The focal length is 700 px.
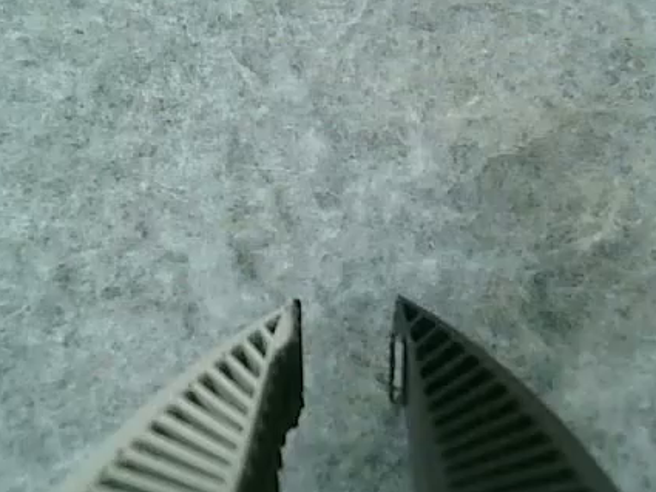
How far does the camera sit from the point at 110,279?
17.4 cm

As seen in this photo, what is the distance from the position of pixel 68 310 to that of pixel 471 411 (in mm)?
107

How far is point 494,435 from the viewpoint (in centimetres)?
10.1

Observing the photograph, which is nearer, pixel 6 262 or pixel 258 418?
pixel 258 418

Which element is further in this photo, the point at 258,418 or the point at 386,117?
the point at 386,117

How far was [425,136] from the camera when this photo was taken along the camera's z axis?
0.592 feet

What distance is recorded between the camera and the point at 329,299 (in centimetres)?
16.9

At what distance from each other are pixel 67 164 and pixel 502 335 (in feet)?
0.387

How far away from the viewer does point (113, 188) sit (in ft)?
0.593

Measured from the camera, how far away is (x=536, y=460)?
0.096 metres

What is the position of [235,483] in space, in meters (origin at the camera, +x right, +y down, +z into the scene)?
(-0.011, 0.030, 0.089)

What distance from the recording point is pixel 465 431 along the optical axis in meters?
0.103

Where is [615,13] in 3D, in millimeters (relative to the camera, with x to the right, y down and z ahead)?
(80, -65, 189)

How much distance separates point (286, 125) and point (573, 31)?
84mm

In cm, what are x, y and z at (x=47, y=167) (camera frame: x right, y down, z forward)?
(-7.1, -2.0, 18.4)

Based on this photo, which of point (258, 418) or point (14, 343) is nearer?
point (258, 418)

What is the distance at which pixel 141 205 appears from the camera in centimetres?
17.9

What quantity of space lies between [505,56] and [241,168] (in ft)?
0.255

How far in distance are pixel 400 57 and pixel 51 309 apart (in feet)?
0.357

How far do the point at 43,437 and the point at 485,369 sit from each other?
104 mm

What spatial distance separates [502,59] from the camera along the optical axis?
186 mm
